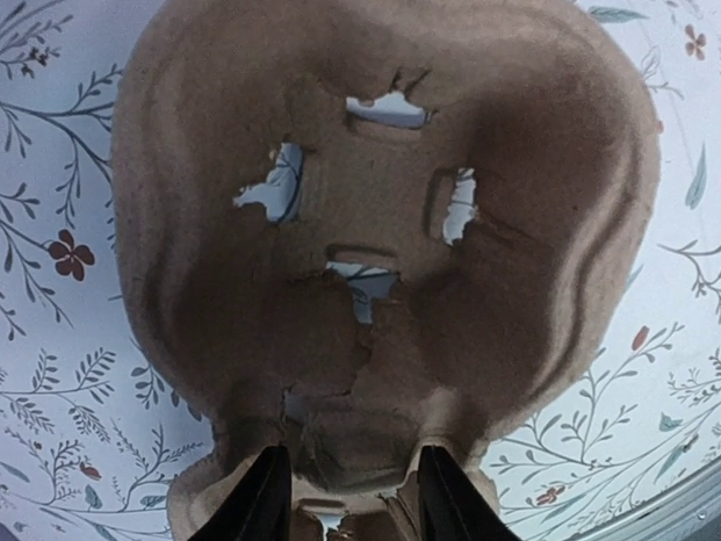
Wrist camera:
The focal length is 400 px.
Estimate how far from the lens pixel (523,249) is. About 8.6 cm
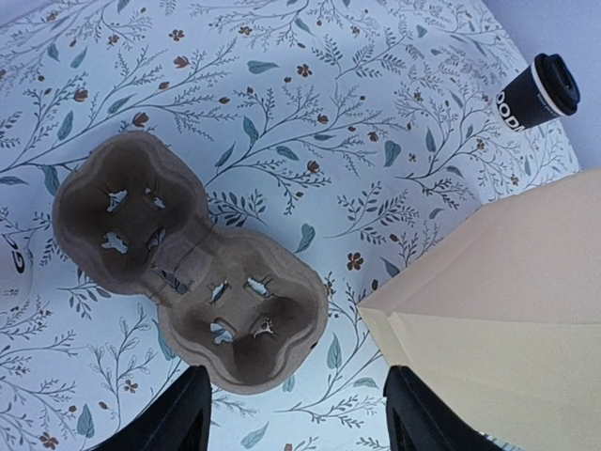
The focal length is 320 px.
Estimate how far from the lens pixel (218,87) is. About 28.1 cm
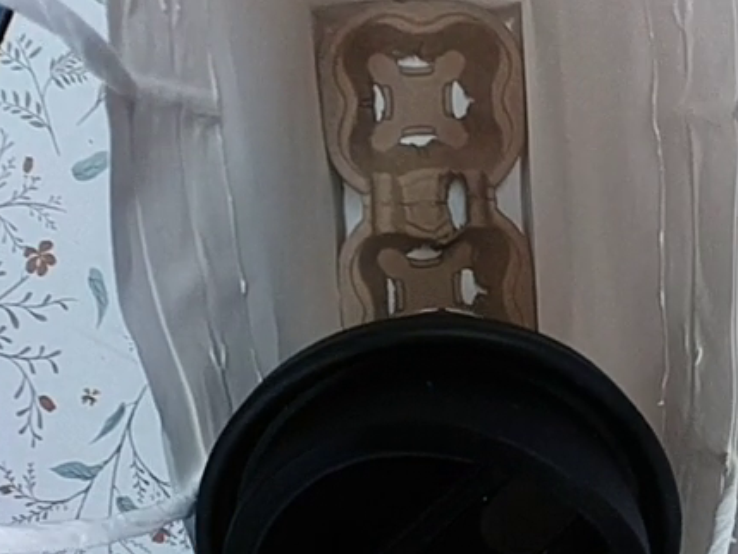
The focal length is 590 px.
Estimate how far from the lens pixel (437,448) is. About 7.7 cm
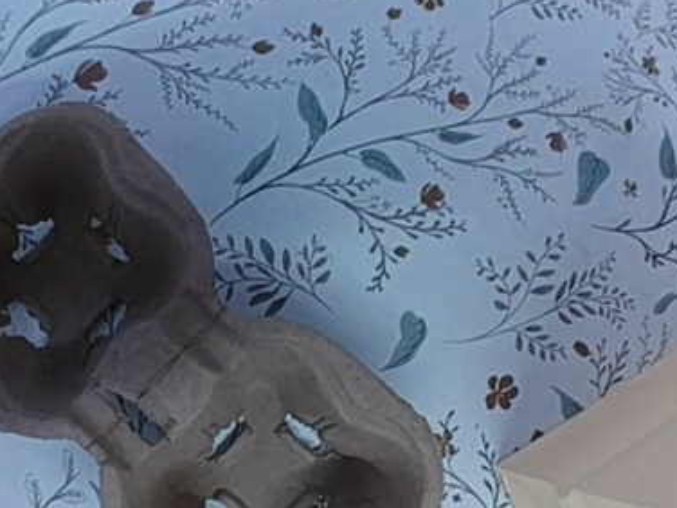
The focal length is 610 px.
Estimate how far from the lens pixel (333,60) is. About 27.9 cm
